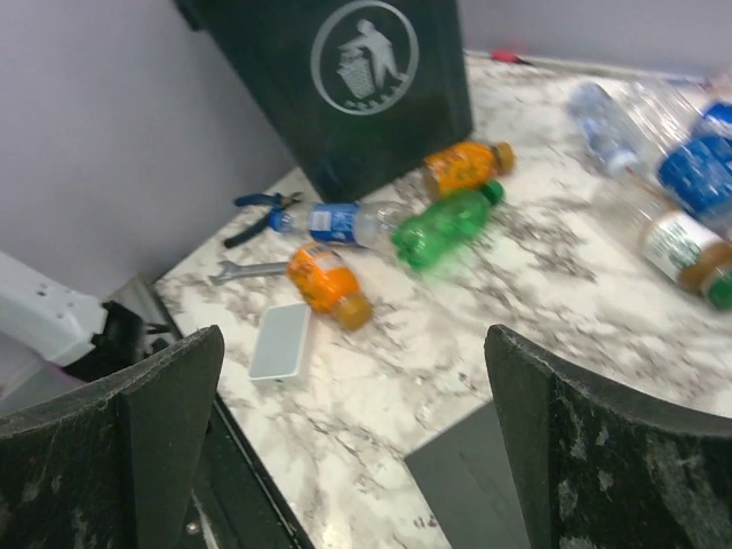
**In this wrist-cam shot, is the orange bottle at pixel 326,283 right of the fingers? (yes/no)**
no

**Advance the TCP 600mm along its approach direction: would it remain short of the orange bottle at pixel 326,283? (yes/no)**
no

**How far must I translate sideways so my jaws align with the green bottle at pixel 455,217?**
109mm to the right

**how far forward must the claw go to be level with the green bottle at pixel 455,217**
around 312mm

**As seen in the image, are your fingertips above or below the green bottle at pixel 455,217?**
below

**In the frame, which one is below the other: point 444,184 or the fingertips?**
the fingertips

